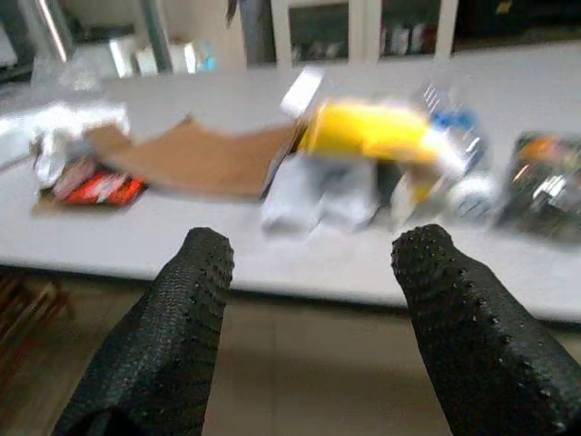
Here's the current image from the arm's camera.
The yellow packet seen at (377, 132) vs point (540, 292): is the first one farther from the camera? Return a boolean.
True
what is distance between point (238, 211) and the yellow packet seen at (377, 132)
0.116 metres.
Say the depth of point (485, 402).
0.062 metres.
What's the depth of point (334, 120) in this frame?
0.222 metres.
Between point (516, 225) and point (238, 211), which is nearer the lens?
Point (516, 225).
